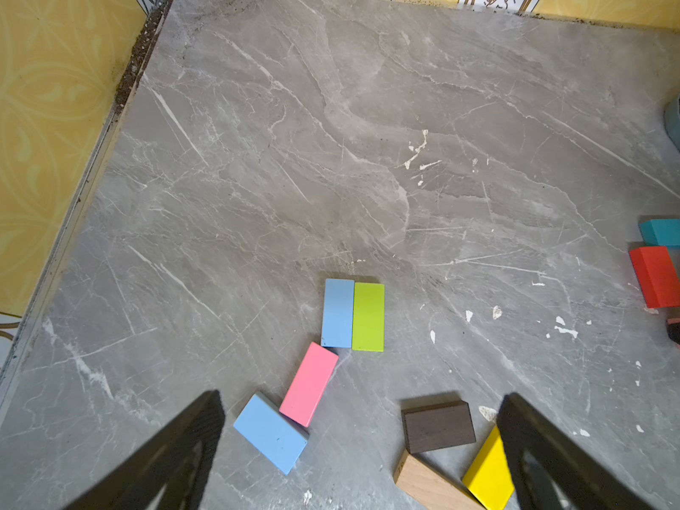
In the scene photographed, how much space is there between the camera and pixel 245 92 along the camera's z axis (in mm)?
369

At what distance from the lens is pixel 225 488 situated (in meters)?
0.253

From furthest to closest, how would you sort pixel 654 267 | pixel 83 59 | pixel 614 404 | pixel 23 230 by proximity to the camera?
pixel 83 59 > pixel 23 230 > pixel 654 267 > pixel 614 404

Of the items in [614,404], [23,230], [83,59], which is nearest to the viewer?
[614,404]

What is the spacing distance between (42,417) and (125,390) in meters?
0.069

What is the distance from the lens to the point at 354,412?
26.7 cm

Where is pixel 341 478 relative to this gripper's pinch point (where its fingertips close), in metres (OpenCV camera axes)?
(-0.003, 0.133, 0.156)

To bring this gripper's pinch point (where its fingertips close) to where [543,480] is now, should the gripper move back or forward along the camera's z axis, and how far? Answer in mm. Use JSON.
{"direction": "back", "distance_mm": 24}

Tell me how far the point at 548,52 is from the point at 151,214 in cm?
56.2

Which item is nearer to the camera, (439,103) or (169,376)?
(169,376)

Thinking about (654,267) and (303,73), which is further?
(303,73)

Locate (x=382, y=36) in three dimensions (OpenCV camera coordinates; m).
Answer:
(0.062, -0.293, 0.397)

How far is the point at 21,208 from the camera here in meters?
0.318

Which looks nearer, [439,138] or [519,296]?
[519,296]

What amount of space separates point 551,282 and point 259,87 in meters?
0.411

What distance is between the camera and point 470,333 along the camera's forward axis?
28.3 centimetres

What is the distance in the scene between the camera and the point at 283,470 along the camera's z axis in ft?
0.797

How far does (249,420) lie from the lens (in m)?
0.253

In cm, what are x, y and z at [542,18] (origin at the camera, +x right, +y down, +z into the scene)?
(31.0, -33.8, 40.9)

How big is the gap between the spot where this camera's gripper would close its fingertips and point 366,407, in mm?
192

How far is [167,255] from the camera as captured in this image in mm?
310

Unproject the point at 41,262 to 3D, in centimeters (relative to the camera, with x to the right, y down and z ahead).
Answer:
(-33.2, 0.7, 33.7)

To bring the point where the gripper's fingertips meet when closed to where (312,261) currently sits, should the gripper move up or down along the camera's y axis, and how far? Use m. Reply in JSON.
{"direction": "up", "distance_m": 0.042}

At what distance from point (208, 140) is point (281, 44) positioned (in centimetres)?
16.8

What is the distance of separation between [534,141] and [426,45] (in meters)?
0.195

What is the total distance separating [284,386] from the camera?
0.274m

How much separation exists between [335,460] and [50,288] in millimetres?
325
